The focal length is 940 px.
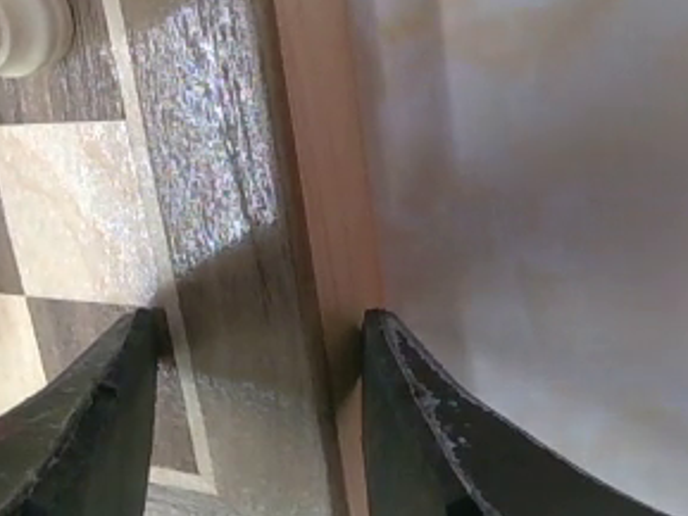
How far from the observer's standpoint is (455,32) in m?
0.136

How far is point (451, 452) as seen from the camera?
91 millimetres

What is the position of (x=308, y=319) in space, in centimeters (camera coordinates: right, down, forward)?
(-0.5, 0.9, 13.6)

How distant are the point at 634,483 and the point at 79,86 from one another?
106mm

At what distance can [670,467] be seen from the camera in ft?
0.485

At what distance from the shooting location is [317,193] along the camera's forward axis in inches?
5.34

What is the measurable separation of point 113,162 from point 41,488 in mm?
71

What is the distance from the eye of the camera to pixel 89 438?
0.094 metres

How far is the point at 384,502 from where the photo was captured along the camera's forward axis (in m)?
0.115

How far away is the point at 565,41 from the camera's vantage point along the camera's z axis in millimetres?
130

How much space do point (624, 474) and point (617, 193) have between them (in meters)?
0.047

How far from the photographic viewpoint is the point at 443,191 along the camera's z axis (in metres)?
0.146

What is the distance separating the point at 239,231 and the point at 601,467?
7.0cm

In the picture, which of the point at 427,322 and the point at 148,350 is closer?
the point at 148,350

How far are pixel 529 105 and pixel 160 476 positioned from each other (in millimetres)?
87

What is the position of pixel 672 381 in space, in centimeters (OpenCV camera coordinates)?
(4.8, 1.8, 14.2)

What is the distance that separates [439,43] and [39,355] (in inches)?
3.48

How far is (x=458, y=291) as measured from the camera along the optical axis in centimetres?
15.2

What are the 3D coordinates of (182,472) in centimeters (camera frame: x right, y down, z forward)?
(-2.7, 3.6, 15.8)
